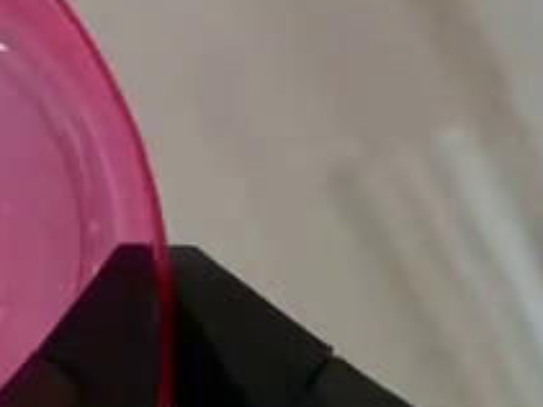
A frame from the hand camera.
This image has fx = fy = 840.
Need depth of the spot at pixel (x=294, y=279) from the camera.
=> It's 23.8 cm away.
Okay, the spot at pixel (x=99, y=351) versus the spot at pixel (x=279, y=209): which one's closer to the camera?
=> That would be the spot at pixel (x=99, y=351).
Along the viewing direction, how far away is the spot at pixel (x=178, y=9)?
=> The depth is 22.3 cm.
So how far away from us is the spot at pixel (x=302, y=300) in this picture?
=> 23.9 cm or so.
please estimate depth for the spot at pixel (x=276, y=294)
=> I'd estimate 24.0 cm.
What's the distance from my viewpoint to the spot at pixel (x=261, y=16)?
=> About 22.0 cm.
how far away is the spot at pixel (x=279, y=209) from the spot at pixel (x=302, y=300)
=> Around 2.6 cm.
